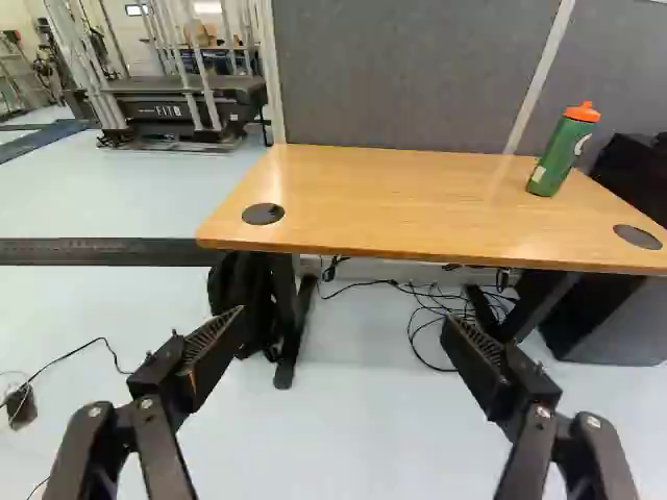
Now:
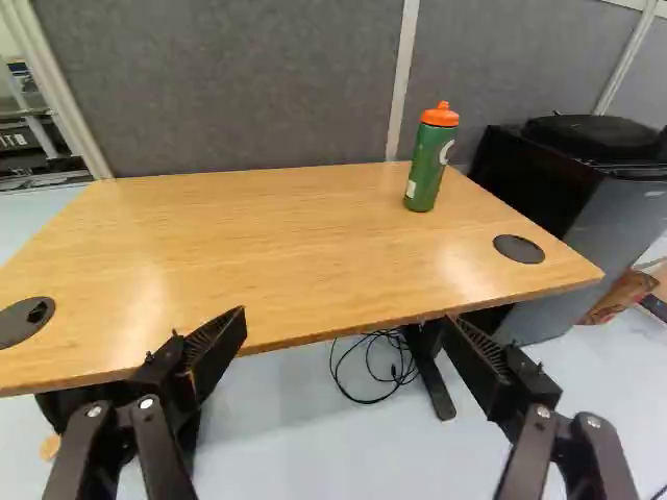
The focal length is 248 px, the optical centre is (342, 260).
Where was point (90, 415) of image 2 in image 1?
on the gripper
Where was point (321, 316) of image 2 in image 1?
[462, 247]
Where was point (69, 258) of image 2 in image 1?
[278, 186]
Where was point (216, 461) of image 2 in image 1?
[309, 374]
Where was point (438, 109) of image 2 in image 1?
[581, 107]
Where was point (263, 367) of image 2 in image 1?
[349, 317]
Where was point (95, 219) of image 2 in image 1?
[285, 166]
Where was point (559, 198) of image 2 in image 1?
out of view
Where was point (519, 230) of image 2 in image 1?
[640, 224]
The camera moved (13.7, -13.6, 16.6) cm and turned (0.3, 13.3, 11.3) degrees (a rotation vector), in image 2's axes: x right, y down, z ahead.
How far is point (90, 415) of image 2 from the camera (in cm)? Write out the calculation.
Match in image 1: it moves with the camera, so can't triangulate
Estimated depth ~ 9.5 cm
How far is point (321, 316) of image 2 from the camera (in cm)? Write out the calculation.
Match in image 1: (462, 247)
Lens distortion: small
With the camera's turn undone = (462, 247) rotated by (-0.3, -13.3, -11.3) degrees = (393, 233)
Disparity in y = 233 - 316 = -83 px
Pixels from centre = 233 - 260 = -27 px
Depth = (focal length * move down - pixels from centre * move ahead) / disparity = (248 * (-13.6) - (-27) * 16.6) / (-83) = (-3372.8 - (-448.2)) / (-83) = -2924.6 / (-83) = 35.2 cm
